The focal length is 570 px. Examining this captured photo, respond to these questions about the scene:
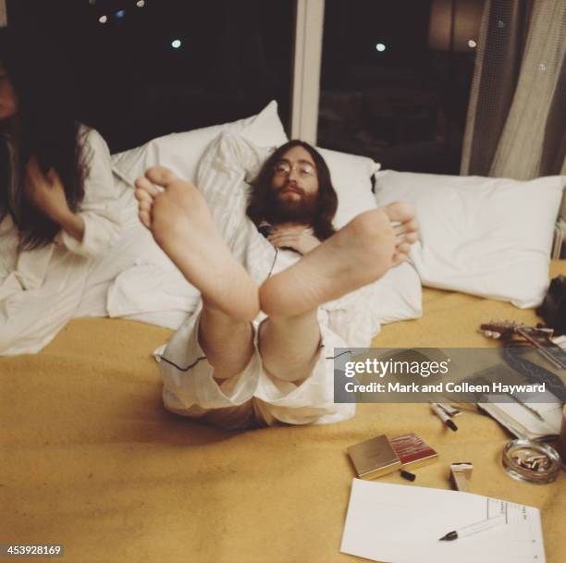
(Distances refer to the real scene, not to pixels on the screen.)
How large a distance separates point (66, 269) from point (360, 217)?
37.6 inches

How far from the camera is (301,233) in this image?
5.32 feet

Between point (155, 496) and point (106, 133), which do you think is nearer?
point (155, 496)

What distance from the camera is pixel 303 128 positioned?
7.77ft

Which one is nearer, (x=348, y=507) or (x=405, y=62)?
(x=348, y=507)

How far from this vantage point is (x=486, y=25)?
82.2 inches

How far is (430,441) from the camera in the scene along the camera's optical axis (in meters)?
1.17

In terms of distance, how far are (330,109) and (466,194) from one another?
0.74 meters

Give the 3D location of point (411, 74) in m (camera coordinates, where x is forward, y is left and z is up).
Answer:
(2.34, -0.53, 0.86)

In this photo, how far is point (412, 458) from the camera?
109 cm

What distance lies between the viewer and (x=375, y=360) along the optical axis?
146 centimetres

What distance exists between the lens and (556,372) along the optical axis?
1.38m

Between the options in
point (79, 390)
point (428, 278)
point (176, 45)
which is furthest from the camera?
point (176, 45)

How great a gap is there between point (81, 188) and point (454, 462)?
3.64ft

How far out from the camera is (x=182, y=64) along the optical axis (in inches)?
85.9

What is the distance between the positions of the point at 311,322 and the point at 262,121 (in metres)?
1.36

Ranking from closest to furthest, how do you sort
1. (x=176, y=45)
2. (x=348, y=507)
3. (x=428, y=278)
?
(x=348, y=507) → (x=428, y=278) → (x=176, y=45)

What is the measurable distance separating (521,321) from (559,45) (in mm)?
1021

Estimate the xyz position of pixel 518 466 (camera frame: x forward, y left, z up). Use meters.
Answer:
(1.08, -0.45, -0.35)

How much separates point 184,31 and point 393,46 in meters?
0.84

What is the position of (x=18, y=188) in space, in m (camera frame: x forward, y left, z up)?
(1.46, 0.68, 0.24)

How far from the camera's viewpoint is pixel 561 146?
2.14 metres

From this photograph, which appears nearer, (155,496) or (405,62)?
(155,496)
